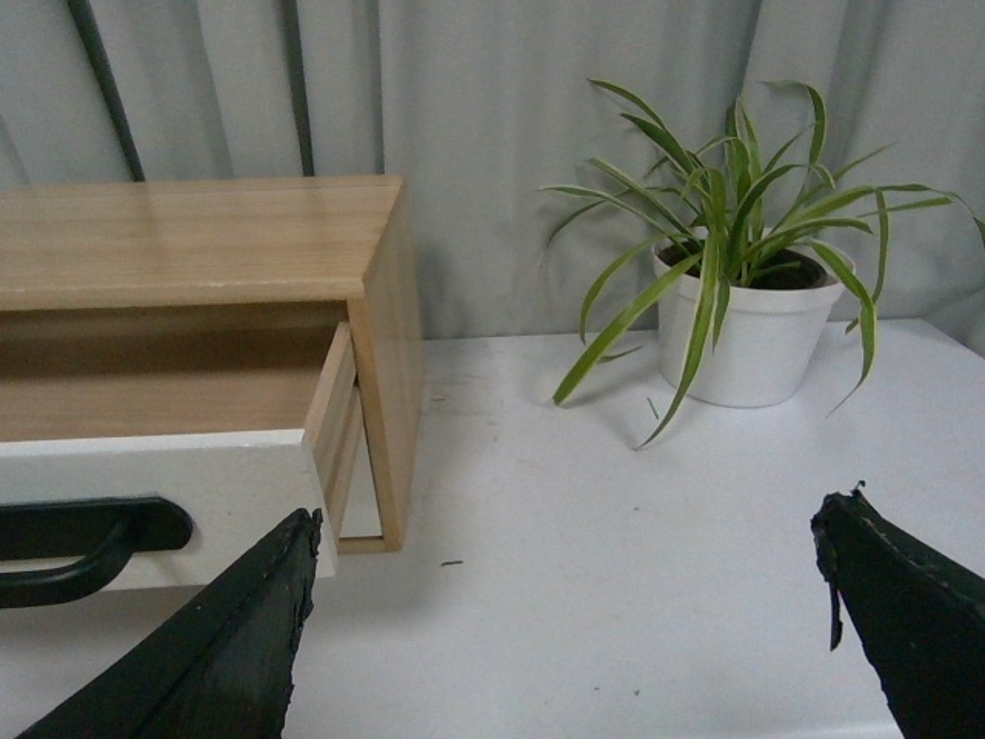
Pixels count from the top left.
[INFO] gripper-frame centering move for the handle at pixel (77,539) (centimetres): left by 17.5, then down by 10.9
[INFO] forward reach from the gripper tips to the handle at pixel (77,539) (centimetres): 10.2
